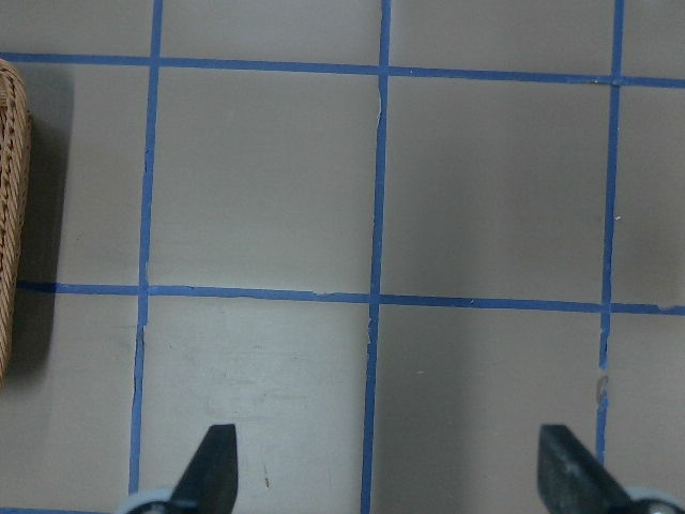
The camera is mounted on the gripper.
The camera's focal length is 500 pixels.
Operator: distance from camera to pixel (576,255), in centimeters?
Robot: 51.0
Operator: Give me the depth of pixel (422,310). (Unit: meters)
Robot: 0.508
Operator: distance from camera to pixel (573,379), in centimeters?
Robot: 50.9
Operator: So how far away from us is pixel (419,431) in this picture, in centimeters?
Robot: 50.6
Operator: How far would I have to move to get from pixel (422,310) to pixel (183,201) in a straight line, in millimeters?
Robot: 268
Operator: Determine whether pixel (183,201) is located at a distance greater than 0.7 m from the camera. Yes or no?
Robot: no
